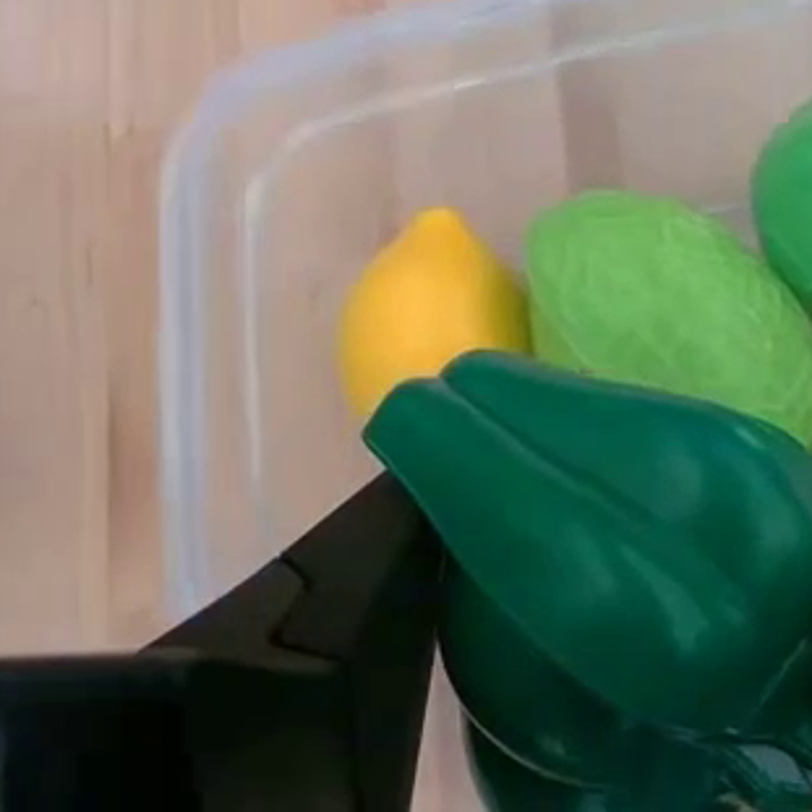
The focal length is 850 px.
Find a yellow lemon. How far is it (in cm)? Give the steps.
Position in the image: (437, 301)
Endpoints: (340, 336), (505, 269)
Size in pixels = sqrt((505 - 340)**2 + (336 - 269)**2) = 178 px
Actual size ~ 3.6 cm
Depth = focal length * actual size / size in pixels = 850 * 3.6 / 178 = 17.2 cm
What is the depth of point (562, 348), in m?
0.15
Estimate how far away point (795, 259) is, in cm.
15.3
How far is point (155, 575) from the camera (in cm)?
22.4
